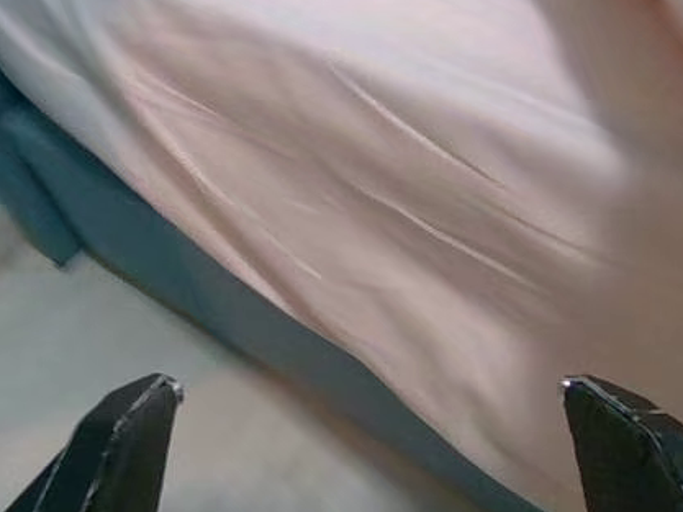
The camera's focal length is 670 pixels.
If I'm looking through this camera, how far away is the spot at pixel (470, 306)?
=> Looks like 12.0 in.
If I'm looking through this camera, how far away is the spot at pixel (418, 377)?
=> Looks like 13.7 in.
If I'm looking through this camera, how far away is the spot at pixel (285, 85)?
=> Looks like 12.3 in.
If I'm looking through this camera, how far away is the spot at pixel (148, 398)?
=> Looks like 3.8 in.
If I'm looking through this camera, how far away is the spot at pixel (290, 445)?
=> Looks like 24.9 in.
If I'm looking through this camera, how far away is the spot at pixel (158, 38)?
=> Looks like 14.0 in.
